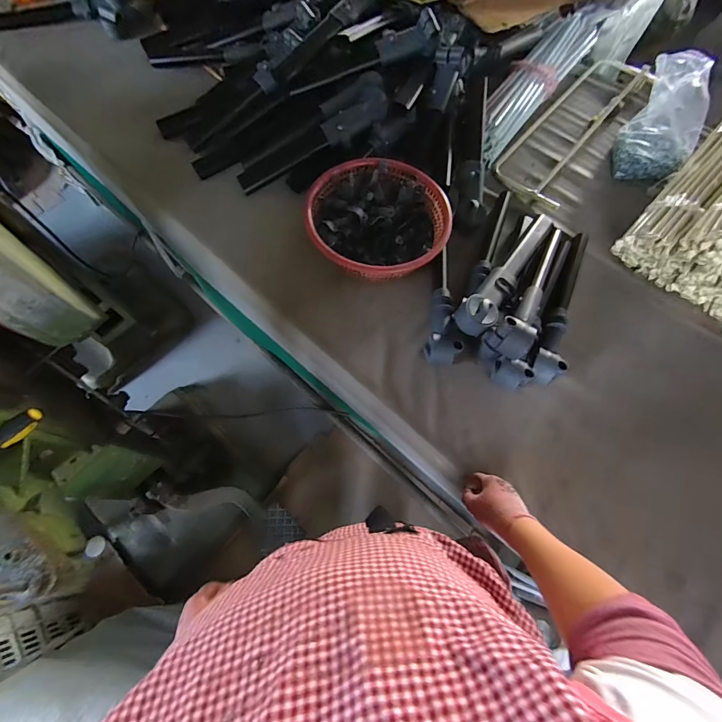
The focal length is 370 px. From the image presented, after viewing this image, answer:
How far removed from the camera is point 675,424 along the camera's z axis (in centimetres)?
72.1

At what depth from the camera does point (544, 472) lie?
68.1 cm

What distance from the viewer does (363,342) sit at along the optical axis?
749 millimetres

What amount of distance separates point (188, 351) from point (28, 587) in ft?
3.900

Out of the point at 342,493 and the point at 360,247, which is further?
the point at 342,493

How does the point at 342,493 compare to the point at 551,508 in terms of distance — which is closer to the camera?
the point at 551,508

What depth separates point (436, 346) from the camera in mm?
705

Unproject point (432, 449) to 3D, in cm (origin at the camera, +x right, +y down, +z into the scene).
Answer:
(13.6, 16.9, 69.5)

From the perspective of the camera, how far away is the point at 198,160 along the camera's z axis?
91.6 centimetres

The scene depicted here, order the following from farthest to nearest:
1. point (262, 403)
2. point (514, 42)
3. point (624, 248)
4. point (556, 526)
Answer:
point (262, 403)
point (514, 42)
point (624, 248)
point (556, 526)

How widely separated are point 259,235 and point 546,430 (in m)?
0.782

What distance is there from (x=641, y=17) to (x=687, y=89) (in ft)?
2.226

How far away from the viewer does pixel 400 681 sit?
182 mm

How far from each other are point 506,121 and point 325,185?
0.530 metres

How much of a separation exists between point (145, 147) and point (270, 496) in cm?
121.3

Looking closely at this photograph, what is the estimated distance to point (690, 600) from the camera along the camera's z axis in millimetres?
583

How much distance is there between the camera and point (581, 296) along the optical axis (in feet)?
2.577

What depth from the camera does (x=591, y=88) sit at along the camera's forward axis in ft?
3.739

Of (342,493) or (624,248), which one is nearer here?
(624,248)

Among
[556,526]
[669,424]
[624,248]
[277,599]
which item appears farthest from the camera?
[624,248]

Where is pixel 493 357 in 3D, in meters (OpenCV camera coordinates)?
(0.258, -0.007, 0.713)

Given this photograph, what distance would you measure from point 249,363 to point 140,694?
1411mm

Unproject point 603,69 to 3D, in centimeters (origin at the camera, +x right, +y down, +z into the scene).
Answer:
(94.6, -114.0, 146.3)
